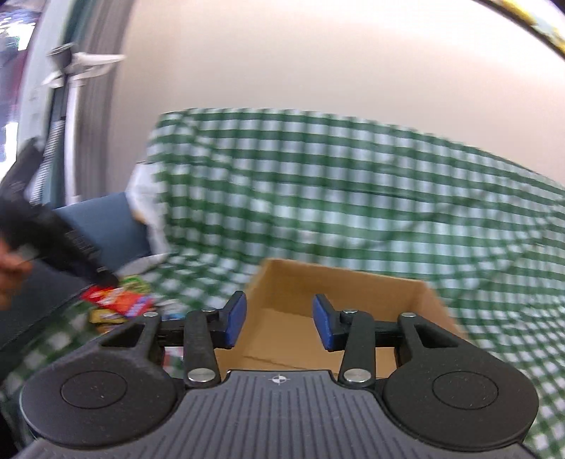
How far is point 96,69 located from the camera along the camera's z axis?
55.8 cm

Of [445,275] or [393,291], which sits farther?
[445,275]

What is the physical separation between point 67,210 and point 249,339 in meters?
0.458

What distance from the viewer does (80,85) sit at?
0.574 metres

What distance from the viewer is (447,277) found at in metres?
0.533

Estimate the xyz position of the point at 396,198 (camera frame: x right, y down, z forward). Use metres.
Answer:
(0.299, -0.098, 0.629)

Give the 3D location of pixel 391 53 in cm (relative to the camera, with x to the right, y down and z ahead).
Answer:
(36.9, -60.8, 66.1)

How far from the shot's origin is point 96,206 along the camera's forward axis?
1.607ft

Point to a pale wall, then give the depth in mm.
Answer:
[317,53], 705 mm

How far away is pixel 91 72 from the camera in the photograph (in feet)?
1.835

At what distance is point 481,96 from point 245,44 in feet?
2.812

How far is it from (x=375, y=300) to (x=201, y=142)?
1.896ft

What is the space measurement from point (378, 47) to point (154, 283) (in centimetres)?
95.4

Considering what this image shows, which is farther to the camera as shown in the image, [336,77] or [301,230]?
[336,77]

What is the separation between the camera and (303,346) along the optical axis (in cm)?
38.0

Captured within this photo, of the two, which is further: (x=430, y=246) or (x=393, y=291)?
(x=430, y=246)

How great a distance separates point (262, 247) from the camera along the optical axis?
2.183 feet

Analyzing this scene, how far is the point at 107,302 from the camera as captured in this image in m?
0.386
